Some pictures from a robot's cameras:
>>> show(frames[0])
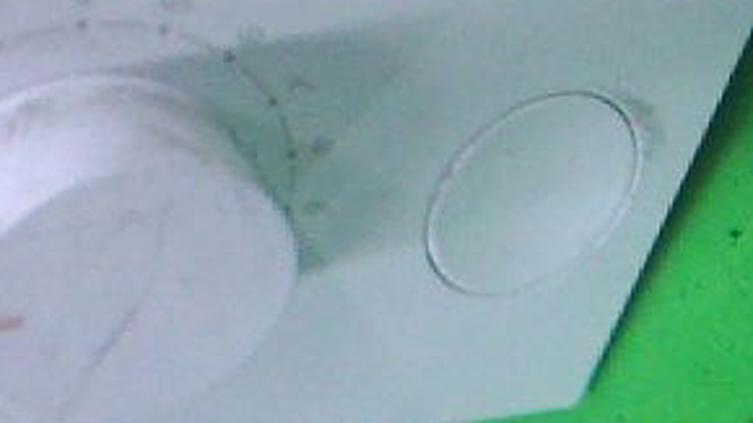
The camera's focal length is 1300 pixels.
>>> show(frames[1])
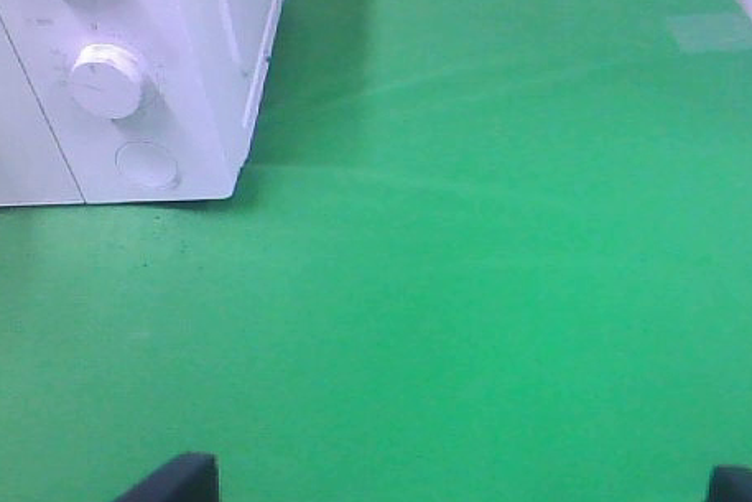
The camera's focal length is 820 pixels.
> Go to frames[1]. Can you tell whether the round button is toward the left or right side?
left
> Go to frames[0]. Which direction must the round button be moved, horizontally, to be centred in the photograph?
left
